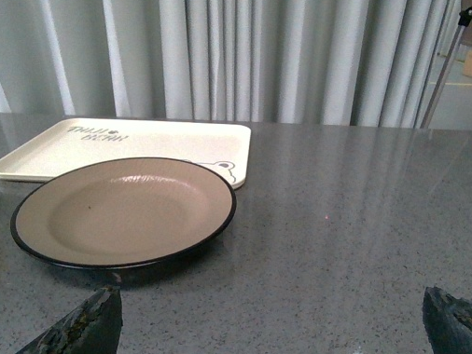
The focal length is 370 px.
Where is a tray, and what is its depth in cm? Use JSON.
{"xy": [76, 143], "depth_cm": 65.7}
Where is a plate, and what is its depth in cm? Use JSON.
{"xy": [123, 213], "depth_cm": 41.9}
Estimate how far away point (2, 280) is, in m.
0.350
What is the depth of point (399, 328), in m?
0.309
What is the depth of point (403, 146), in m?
0.694
